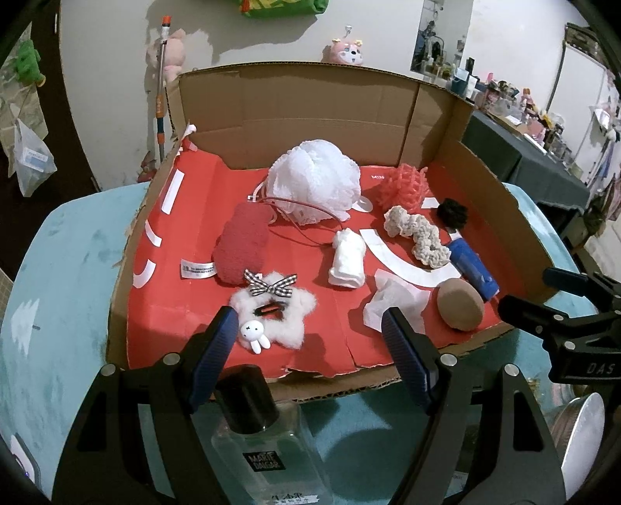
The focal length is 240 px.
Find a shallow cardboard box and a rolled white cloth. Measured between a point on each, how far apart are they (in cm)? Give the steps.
Shallow cardboard box: pixel (389, 104), depth ≈ 24.6 cm
Rolled white cloth: pixel (347, 258), depth ≈ 18.6 cm
Gap across the image ≈ 19.7 cm
Depth gap = 24.6 - 18.6 = 6.0 cm
Total distance = √(gap across the image² + depth gap²) = √(19.7² + 6.0²) = 20.6 cm
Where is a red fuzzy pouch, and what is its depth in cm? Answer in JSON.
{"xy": [241, 244], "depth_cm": 18.2}
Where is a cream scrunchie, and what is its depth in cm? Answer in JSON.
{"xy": [419, 232], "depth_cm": 21.1}
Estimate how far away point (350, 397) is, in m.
0.143
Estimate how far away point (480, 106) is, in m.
0.794
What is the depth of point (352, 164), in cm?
22.0
